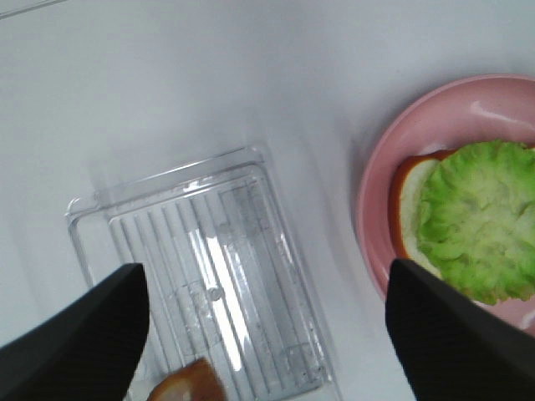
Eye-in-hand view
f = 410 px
Q: What is the distance that the fingertips are from the plate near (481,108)?
A: about 26.4 centimeters
